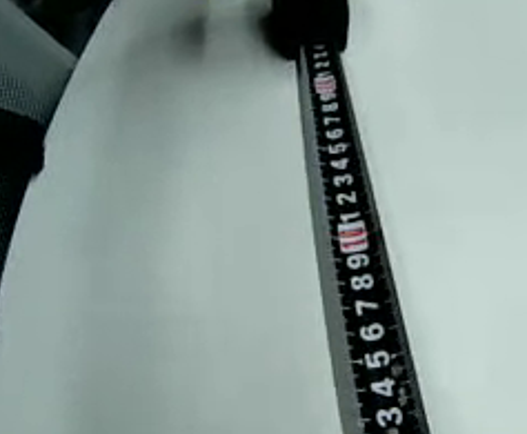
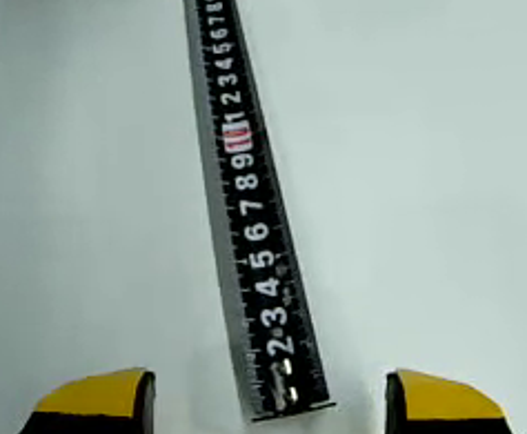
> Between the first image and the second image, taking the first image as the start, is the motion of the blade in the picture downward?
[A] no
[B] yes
A
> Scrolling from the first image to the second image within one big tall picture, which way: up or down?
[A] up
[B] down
B
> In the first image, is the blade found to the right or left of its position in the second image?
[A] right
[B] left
A
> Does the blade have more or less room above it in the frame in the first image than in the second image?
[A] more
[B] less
A
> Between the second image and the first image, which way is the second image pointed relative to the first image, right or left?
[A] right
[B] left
A
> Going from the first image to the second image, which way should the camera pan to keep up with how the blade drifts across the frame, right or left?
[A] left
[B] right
A
